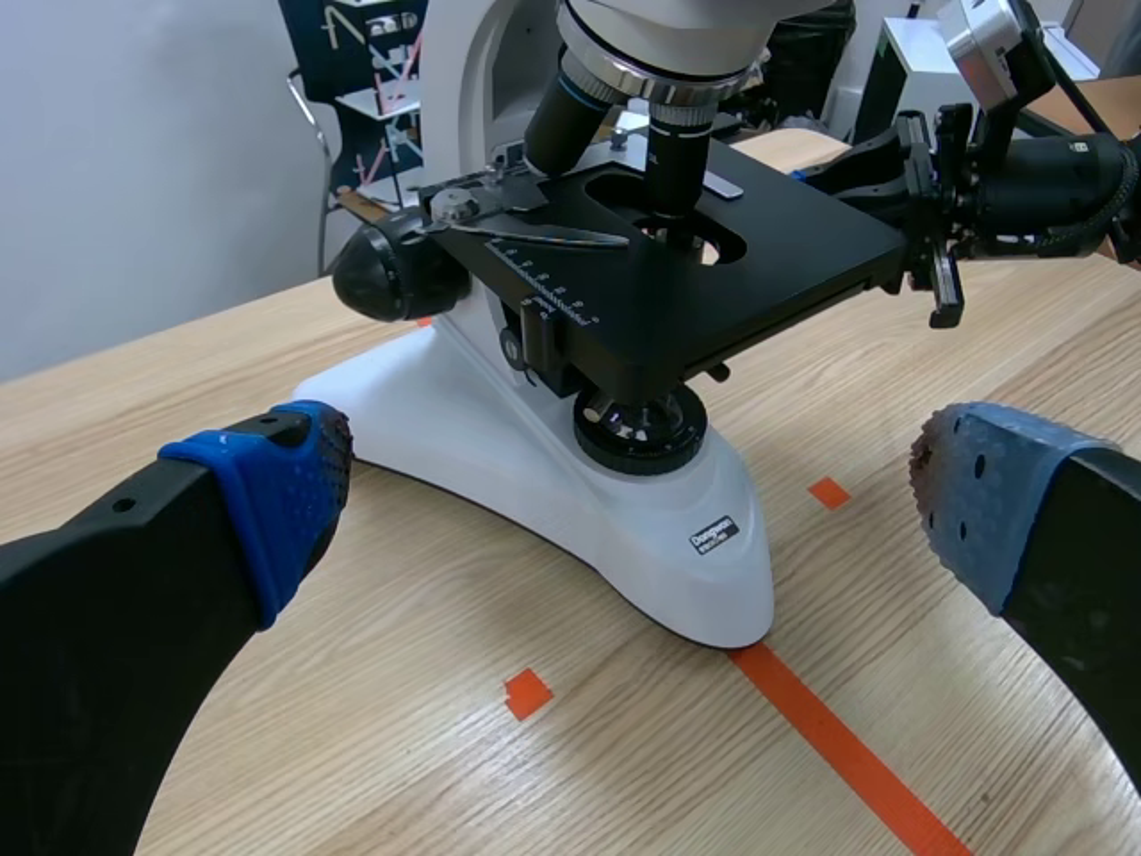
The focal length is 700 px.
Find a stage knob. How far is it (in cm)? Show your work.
Location: (394, 275)
Edge pixels: (360, 230), (427, 316)
Apparent size = √((427 − 360)² + (316 − 230)²) = 109 px
Physical size ≈ 5.0 cm
Depth = focal length × physical size / apparent size = 700 × 5.0 / 109 = 32.1 cm
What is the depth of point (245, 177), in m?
1.288
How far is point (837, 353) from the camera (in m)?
0.508
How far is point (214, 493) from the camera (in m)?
0.084
